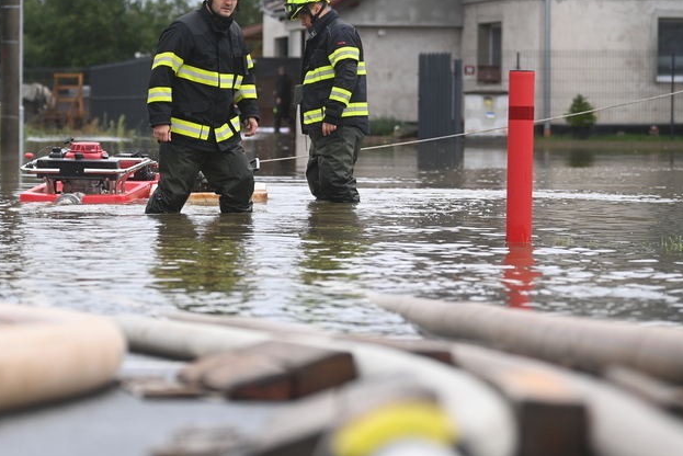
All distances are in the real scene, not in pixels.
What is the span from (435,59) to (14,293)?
25.9 m

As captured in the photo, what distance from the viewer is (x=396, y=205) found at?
11.7 metres

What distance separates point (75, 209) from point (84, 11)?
5643cm

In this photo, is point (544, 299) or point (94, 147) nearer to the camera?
point (544, 299)

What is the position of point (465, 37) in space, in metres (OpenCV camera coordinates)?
(3.04, -4.66, 33.72)

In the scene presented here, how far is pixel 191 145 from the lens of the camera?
33.3 feet

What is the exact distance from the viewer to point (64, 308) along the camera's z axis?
18.8 ft

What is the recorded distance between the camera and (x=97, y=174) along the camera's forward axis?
1119 cm

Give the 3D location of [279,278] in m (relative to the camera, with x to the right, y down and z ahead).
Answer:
(-0.31, 0.25, 6.83)

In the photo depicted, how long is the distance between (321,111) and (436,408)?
8.52m

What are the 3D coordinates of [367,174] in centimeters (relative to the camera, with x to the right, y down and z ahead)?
(33, -66, 1709)

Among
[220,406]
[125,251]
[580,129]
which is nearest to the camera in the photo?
[220,406]

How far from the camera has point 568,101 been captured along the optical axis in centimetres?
3032

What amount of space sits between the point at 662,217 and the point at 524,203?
8.65ft

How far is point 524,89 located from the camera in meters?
8.14

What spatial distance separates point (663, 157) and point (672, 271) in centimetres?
1601

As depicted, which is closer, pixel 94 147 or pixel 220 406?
pixel 220 406

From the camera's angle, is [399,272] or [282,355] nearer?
[282,355]

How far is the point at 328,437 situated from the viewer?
3.07 meters

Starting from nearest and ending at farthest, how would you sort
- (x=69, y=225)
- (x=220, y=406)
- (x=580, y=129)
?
1. (x=220, y=406)
2. (x=69, y=225)
3. (x=580, y=129)

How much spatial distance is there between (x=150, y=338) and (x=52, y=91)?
150 ft

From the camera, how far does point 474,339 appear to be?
507 centimetres

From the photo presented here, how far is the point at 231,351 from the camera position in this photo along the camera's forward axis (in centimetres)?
456
